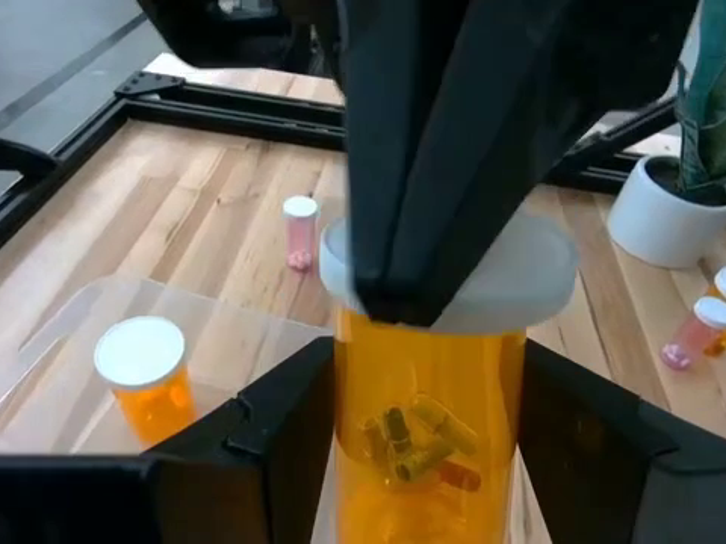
Estimate how far from the lens the pink bottle at pixel x=711, y=316 is.
Answer: 13.7 inches.
Determine whether the white cap at pixel x=141, y=346 is narrower than 0.7 inches.
Answer: Nope.
Based on this photo, what's the distance between the pink bottle at pixel x=711, y=316 and the orange medicine bottle at pixel x=427, y=380?
Answer: 13.8 inches.
Checking: how far is the white cap at pixel x=141, y=346 from my camera right now?
Answer: 10.2 inches.
I'd like the distance from the camera to the orange medicine bottle at pixel x=427, y=380.
Answer: 3.3 inches.
